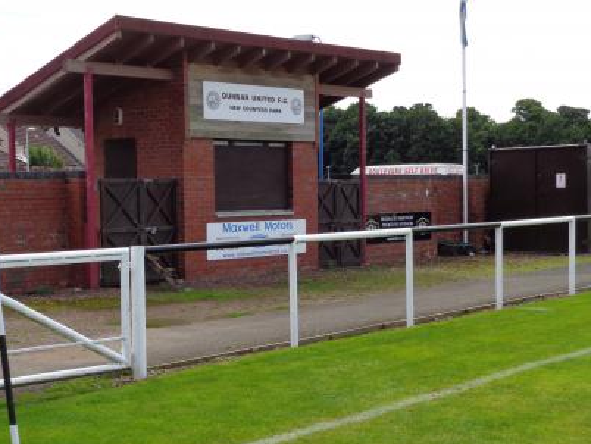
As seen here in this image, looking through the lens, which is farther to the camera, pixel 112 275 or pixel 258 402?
pixel 112 275

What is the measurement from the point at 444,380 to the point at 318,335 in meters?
2.64

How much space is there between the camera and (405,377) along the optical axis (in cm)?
847

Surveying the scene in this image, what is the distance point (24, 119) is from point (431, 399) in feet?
44.7

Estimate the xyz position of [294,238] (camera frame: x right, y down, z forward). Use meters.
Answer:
(-0.01, 0.17, 10.09)

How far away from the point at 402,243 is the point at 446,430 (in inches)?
626

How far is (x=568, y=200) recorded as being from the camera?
24.2m

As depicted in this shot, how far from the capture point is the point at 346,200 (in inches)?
821

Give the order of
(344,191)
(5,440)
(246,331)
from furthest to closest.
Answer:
1. (344,191)
2. (246,331)
3. (5,440)

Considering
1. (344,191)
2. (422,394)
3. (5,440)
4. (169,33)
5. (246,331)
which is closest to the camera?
(5,440)

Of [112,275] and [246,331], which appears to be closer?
[246,331]

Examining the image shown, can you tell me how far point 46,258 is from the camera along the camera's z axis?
26.6ft

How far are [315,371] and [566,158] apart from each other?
1693cm

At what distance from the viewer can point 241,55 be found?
58.3 ft

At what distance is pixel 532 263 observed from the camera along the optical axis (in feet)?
68.3

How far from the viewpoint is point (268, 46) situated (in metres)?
17.8

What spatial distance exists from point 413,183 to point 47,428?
17.6 metres

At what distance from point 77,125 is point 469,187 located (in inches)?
404

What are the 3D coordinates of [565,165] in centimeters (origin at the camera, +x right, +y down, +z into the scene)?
(649, -136, 2426)

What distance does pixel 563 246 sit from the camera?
23516 mm

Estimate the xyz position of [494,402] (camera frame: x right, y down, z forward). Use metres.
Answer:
(1.48, 1.34, 7.44)

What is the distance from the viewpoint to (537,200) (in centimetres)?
2474
